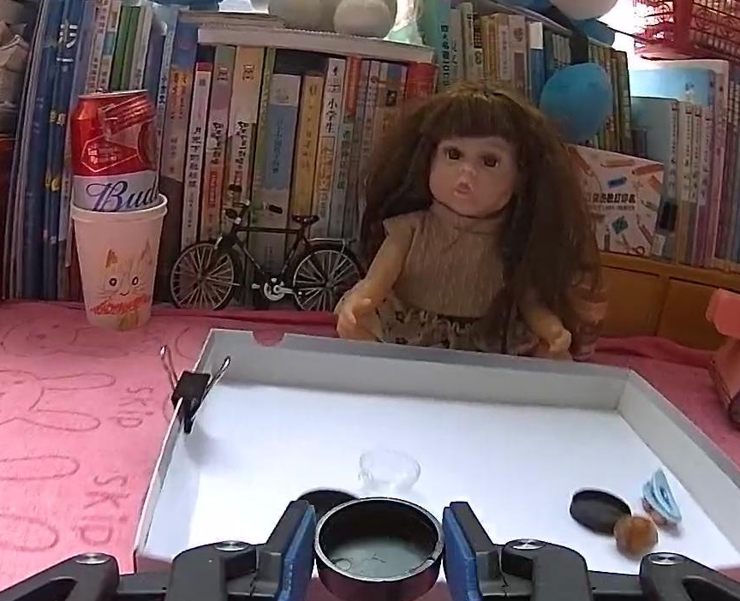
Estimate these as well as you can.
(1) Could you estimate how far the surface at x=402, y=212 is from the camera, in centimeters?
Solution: Roughly 51.3 centimeters.
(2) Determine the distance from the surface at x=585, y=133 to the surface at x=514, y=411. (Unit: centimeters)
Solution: Roughly 30.4 centimeters.
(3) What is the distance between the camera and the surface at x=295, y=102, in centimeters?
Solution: Roughly 56.0 centimeters.
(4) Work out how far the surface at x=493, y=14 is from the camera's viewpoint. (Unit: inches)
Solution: Roughly 23.2 inches.
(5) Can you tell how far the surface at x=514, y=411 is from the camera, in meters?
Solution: Roughly 0.430 meters.
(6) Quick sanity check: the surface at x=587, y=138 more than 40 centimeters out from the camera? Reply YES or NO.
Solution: YES.
